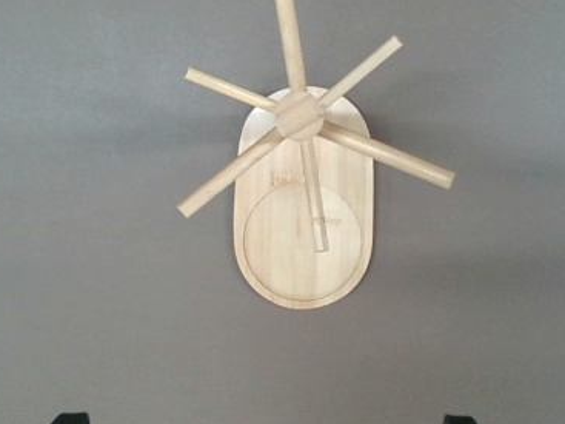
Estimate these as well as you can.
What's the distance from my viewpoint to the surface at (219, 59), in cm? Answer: 58.2 centimetres.
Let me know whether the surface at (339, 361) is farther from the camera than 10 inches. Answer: Yes.
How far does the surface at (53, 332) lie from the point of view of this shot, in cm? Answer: 63.2 centimetres.
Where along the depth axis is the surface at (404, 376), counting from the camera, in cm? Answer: 61.8 centimetres.
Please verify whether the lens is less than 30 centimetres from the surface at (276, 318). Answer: No.
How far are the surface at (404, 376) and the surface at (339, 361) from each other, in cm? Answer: 7.0 centimetres.
